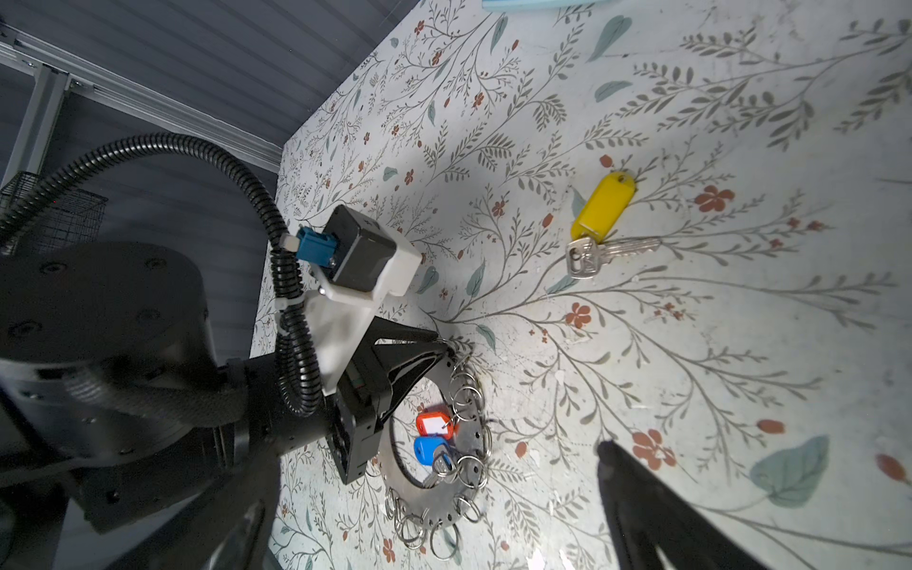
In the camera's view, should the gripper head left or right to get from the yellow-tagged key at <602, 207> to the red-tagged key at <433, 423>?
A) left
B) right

A

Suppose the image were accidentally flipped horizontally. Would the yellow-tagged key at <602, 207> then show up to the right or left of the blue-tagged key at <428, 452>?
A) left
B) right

A

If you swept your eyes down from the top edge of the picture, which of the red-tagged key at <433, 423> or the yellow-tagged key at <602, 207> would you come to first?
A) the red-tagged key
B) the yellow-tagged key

B

